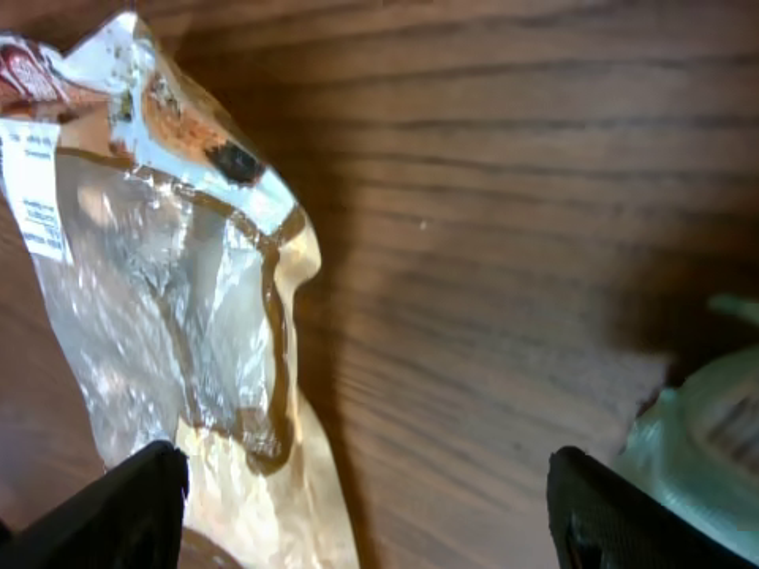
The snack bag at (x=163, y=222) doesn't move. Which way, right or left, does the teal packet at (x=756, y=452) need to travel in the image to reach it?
Left

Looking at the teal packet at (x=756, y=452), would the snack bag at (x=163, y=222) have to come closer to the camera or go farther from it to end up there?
Closer

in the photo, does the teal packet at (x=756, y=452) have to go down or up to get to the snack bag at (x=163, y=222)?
Up

